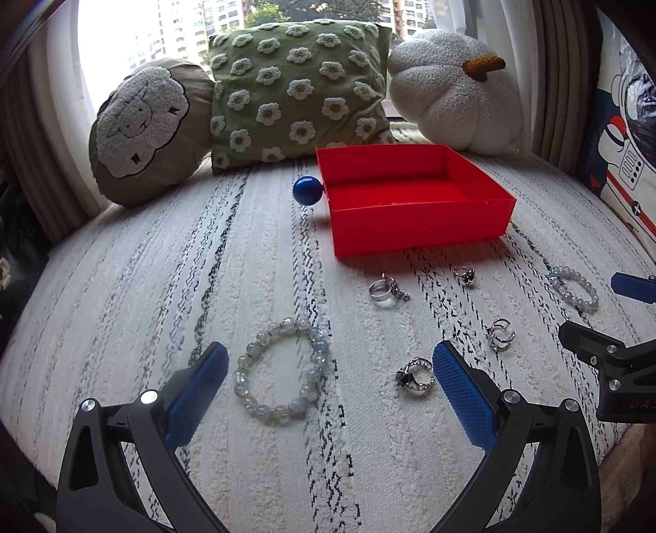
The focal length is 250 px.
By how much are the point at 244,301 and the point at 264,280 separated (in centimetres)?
2.8

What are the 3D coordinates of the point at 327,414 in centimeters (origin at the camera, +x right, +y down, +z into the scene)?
(0.0, 8.8, 13.8)

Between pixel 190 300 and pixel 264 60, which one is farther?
pixel 264 60

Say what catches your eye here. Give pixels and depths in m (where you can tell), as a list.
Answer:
- chunky silver ring [410, 379]
- blue ball [308, 190]: 0.262 m
- red tray [417, 223]: 0.211 m
- wide-band ring [383, 289]
- dark-stone ring [464, 274]
- striped white cushion [122, 287]: 0.241 m

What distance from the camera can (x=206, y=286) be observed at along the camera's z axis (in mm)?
227

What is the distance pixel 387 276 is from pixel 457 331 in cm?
7.7

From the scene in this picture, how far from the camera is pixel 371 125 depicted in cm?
39.2

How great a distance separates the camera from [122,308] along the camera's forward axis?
216 mm

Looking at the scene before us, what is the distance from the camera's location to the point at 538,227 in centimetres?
24.8

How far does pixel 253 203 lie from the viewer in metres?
0.33

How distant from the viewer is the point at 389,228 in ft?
0.70

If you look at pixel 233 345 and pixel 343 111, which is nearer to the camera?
pixel 233 345

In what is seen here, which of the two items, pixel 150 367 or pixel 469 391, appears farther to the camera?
pixel 150 367

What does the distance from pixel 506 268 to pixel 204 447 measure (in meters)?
0.30

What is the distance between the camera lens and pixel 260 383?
0.16m

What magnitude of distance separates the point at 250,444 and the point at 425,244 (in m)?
0.22

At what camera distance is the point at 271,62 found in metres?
0.35

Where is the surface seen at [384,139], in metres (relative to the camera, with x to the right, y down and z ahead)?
(0.109, -0.250, 0.420)
